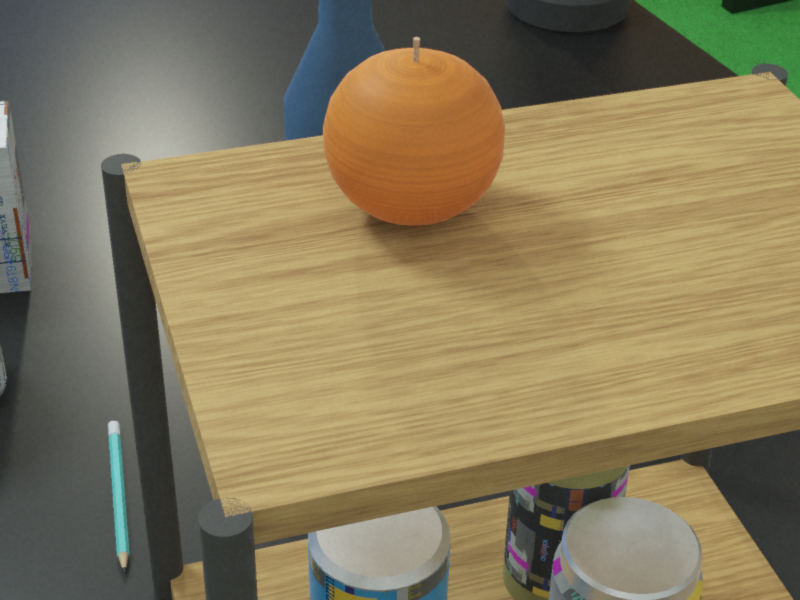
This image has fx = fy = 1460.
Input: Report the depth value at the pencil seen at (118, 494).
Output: 86.9 cm.
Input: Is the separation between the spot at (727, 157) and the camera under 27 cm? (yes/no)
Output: No.
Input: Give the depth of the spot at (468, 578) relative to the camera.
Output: 80.9 cm.
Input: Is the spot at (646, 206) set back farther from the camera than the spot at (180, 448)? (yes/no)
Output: No.
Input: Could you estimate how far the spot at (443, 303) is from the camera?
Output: 57.4 cm.
